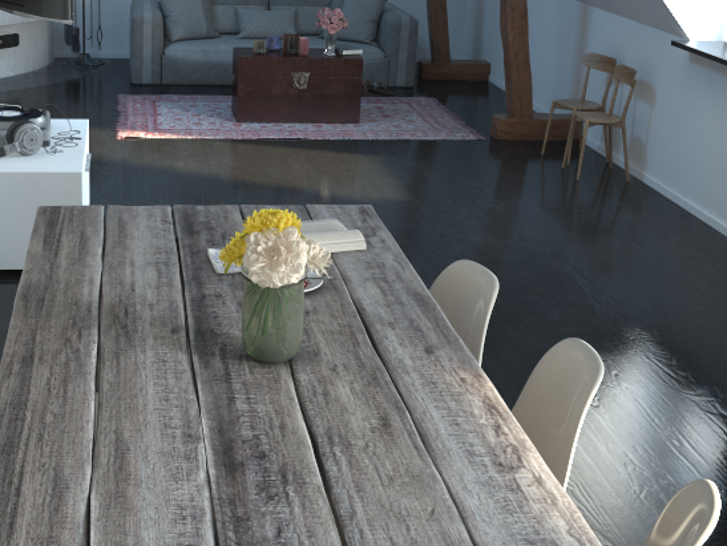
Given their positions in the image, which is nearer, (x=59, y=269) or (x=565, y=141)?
(x=59, y=269)

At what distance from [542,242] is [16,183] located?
275cm

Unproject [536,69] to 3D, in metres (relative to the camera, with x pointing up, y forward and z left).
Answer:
(1.62, 9.47, -1.37)

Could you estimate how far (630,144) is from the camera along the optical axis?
779cm

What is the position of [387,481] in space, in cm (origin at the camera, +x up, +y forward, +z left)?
(-40, 233, -4)

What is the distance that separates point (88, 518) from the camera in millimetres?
2145

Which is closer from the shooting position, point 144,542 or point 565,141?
point 144,542

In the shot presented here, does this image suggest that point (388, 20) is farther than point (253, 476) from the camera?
Yes

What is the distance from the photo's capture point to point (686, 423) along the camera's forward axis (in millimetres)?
4437

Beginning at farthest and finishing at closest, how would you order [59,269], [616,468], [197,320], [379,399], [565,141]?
[565,141] > [616,468] > [59,269] > [197,320] > [379,399]

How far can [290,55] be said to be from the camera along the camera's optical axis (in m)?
8.57

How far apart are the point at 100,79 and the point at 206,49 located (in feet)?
3.14

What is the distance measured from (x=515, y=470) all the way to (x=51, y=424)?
0.95 m

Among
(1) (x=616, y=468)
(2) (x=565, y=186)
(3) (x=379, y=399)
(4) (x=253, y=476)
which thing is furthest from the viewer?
(2) (x=565, y=186)

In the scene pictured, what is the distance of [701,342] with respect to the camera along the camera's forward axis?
517 centimetres

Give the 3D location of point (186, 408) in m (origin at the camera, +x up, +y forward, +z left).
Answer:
(-0.29, 2.55, 0.38)

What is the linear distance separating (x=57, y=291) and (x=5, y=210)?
7.48 feet

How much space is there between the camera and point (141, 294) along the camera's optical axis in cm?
315

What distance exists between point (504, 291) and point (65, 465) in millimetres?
3538

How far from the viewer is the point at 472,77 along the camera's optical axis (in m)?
10.6

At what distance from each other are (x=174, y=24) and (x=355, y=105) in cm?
210

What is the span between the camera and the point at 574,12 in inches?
341

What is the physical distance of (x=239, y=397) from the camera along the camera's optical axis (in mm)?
2616
